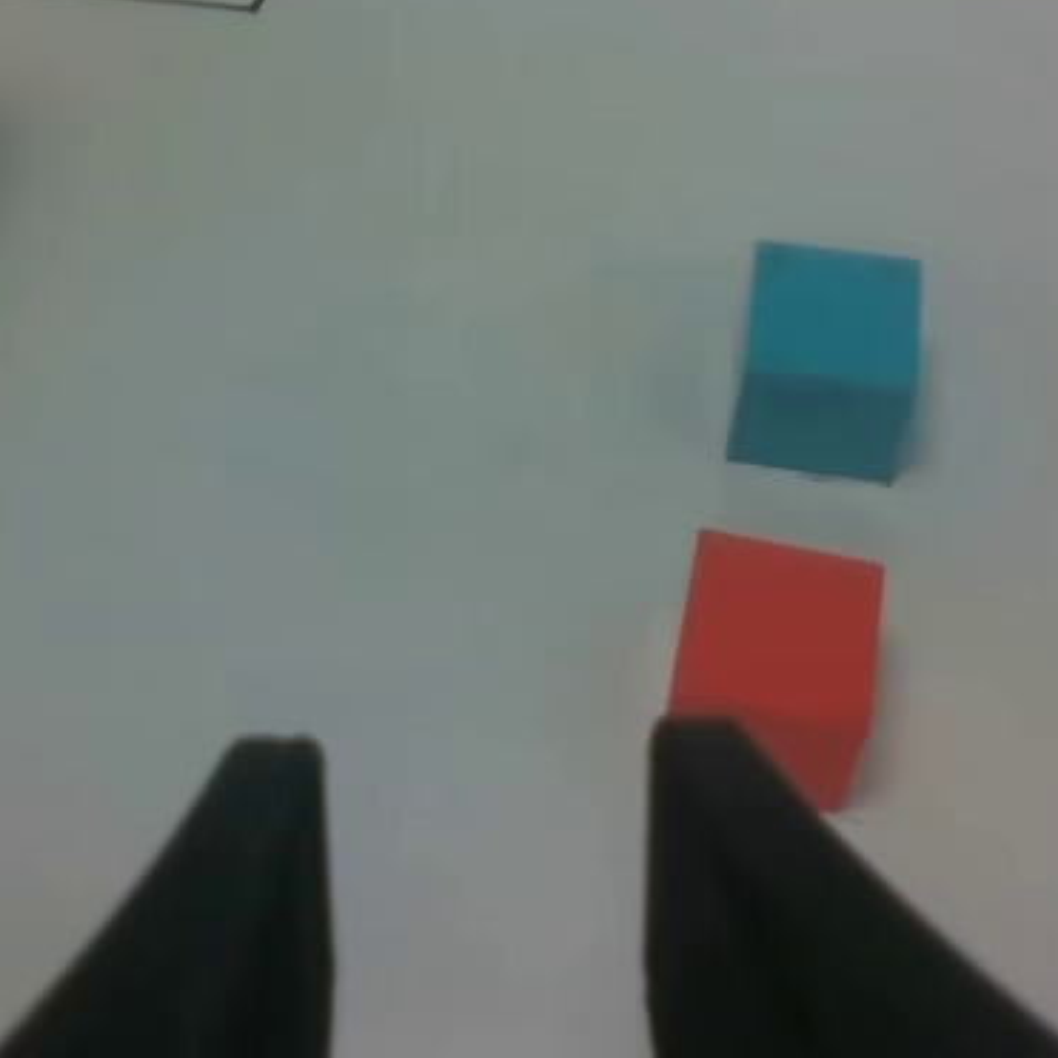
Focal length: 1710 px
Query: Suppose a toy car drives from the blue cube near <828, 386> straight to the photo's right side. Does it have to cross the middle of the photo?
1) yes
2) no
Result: 2
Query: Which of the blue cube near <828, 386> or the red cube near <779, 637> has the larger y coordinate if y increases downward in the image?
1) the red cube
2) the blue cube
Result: 1
